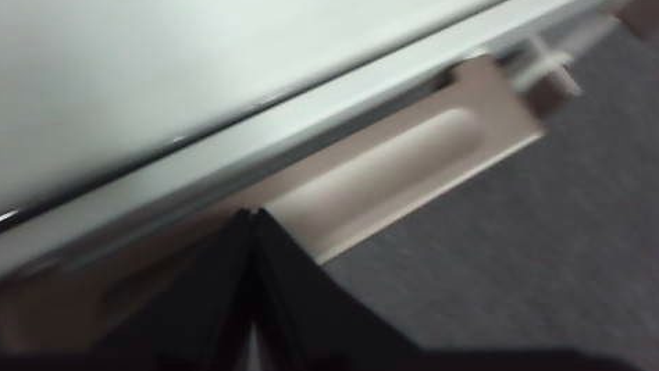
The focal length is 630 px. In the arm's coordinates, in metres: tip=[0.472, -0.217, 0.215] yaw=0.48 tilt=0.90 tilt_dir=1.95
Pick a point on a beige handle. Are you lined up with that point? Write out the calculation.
Beige handle: at (408, 167)
Going straight down, the gripper lands at: (255, 255)
Offset right in the image ≈ 0.036 m
Offset up in the image ≈ 0.024 m
Image right, in the arm's axes = (cos(yaw), sin(yaw)) = (cos(0.48), sin(0.48)) = (0.887, 0.462)
Image up, in the arm's axes = (-sin(yaw), cos(yaw)) = (-0.462, 0.887)
Move = offset right × image right + offset up × image up = 0.036 × (0.887, 0.462) + 0.024 × (-0.462, 0.887) = (0.021, 0.038) m
Goal = tip + move = (0.472, -0.217) + (0.021, 0.038) = (0.493, -0.179) m
Length of the move = √(0.021² + 0.038²) = 0.043 m
Lined up (within 0.02 m)? 0.043 ≥ 0.02, so no
